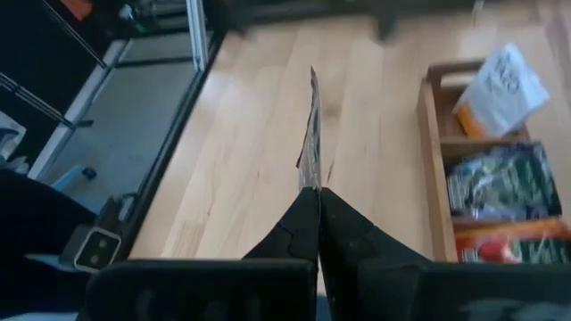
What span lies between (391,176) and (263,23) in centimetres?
37.3

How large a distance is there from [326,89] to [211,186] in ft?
0.67

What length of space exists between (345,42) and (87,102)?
2.20m

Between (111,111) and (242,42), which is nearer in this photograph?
(242,42)

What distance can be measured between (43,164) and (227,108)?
192.9cm

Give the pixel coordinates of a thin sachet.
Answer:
[310, 134]

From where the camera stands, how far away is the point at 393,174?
31.8cm

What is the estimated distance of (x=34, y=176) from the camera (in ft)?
5.62

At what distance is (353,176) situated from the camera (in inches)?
12.96

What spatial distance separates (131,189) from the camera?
39.8cm

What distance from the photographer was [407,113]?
0.35 meters

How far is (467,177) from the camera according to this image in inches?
10.39

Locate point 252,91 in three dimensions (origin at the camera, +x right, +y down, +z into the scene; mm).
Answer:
(-51, -104, 445)

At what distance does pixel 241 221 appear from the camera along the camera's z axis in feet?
1.10

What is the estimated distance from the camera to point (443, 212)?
0.24m

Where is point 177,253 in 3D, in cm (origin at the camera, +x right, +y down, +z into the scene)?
(-12.6, 11.0, 33.7)

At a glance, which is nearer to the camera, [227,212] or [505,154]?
[505,154]

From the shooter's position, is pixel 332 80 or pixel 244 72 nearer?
pixel 332 80

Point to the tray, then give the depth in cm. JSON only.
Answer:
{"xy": [432, 169], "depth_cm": 27.0}
